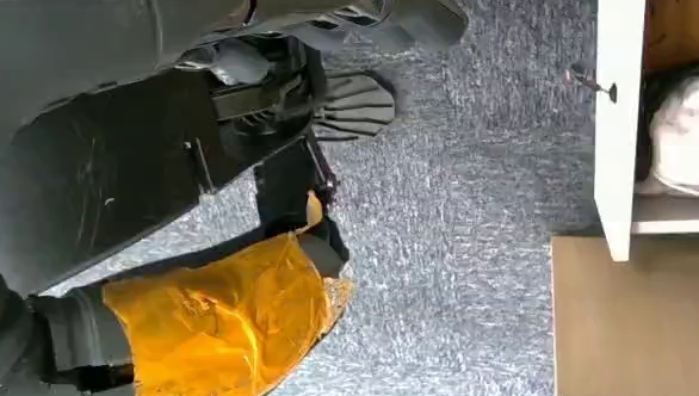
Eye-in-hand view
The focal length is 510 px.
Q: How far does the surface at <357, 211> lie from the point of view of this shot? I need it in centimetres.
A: roughly 85.8 cm
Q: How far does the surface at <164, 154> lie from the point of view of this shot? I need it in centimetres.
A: roughly 26.6 cm
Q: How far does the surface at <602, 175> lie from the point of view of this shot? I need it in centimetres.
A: roughly 66.9 cm
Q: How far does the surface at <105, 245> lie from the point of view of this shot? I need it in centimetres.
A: roughly 25.4 cm
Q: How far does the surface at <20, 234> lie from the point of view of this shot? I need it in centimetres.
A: roughly 22.7 cm
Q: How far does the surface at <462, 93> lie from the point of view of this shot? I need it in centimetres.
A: roughly 70.6 cm
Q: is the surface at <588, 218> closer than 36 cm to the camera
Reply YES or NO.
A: NO
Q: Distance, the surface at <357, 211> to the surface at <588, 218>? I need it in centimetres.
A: roughly 35.2 cm
